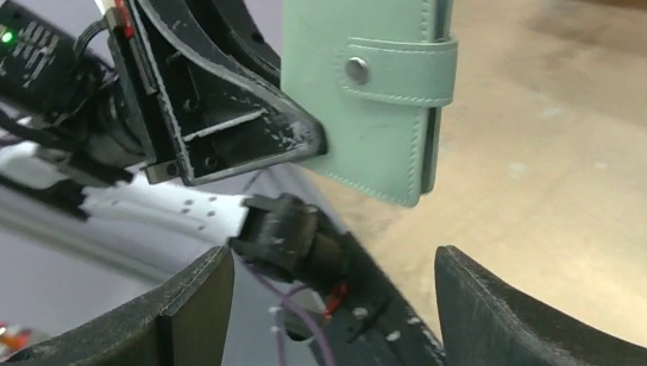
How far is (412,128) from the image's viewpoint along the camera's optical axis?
18.1cm

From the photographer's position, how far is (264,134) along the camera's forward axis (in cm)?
23.5

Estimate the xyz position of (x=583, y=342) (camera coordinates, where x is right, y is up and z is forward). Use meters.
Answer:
(0.040, -0.025, 0.078)

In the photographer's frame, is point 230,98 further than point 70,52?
No

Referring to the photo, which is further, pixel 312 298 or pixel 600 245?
pixel 312 298

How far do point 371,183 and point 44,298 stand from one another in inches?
38.51

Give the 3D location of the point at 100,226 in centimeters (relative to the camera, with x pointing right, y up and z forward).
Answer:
(-34.9, -6.8, 81.7)

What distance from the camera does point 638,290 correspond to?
0.39 m

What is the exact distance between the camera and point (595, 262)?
16.84 inches

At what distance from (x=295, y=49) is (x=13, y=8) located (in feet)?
0.61

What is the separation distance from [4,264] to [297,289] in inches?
22.60

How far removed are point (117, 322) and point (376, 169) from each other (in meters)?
0.13

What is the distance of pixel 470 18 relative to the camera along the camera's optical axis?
0.69 metres

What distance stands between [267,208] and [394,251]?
0.517 feet

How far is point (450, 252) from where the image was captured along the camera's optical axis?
0.455 ft

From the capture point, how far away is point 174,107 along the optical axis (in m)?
0.25

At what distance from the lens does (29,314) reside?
1003mm

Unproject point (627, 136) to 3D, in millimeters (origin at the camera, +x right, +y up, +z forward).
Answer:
(275, 42, 457)

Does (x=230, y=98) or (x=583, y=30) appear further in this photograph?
(x=583, y=30)

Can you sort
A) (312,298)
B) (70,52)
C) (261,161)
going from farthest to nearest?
(312,298), (70,52), (261,161)

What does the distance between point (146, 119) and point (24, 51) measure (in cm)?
9.4

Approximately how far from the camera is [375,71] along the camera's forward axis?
0.596 ft

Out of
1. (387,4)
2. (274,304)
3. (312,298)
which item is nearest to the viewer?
(387,4)
